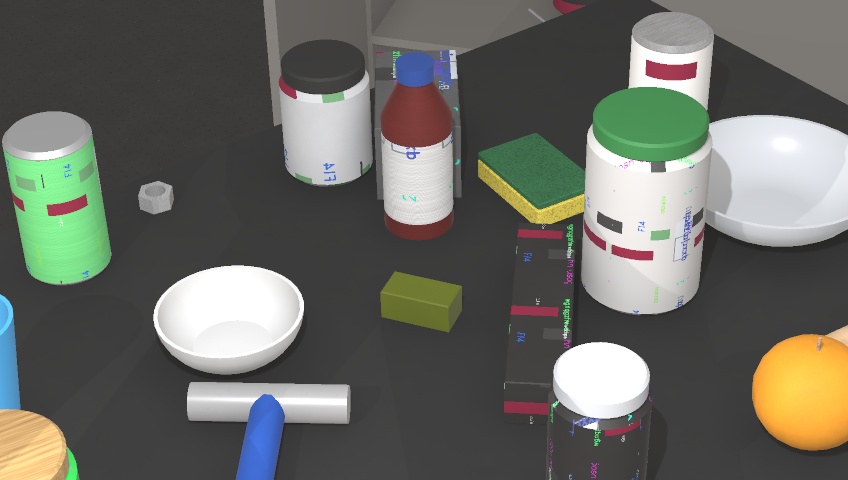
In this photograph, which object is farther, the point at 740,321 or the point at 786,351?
the point at 740,321

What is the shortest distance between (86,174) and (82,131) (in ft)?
0.11

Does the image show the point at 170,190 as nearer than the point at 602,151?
No

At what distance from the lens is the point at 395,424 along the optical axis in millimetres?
1151

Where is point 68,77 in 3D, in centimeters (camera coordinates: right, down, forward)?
(-70.6, -32.3, 330.5)

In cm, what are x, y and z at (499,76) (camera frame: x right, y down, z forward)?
(7.0, -15.1, 153.6)

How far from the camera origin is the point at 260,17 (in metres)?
3.49

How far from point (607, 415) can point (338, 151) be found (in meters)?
0.44

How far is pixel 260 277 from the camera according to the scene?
4.072 ft

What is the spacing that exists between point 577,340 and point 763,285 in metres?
0.16

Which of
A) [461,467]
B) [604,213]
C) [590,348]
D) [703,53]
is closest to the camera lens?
[590,348]

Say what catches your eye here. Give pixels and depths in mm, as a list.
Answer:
- hammer (266, 415): 1123 mm
- can (57, 197): 1237 mm

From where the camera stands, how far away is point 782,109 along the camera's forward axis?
147.9 cm

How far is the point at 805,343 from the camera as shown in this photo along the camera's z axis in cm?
110.1

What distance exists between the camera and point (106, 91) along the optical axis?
10.688 ft

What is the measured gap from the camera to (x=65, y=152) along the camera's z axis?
4.007 feet

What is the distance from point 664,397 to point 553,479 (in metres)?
0.15

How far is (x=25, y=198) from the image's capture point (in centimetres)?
124.1
